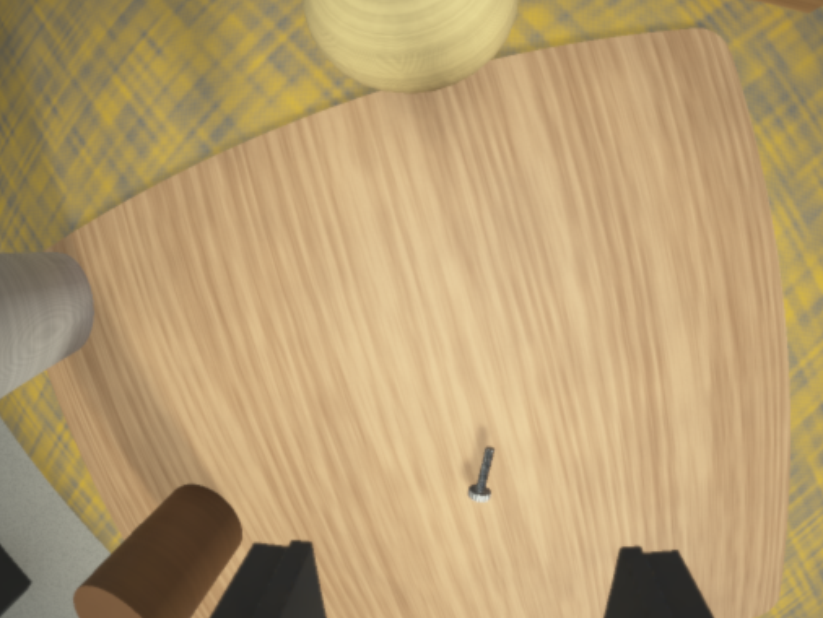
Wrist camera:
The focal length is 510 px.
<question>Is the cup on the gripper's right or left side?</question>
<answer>Left.</answer>
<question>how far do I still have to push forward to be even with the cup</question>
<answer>4.4 cm.</answer>
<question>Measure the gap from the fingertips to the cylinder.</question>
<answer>13.2 cm.</answer>
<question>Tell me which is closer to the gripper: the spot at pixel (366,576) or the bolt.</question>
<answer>The bolt.</answer>
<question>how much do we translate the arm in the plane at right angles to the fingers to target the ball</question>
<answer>1.5 cm left, then 12.9 cm up.</answer>
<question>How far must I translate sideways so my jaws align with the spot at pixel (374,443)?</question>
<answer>3.8 cm left.</answer>
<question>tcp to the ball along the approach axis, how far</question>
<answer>4.6 cm.</answer>
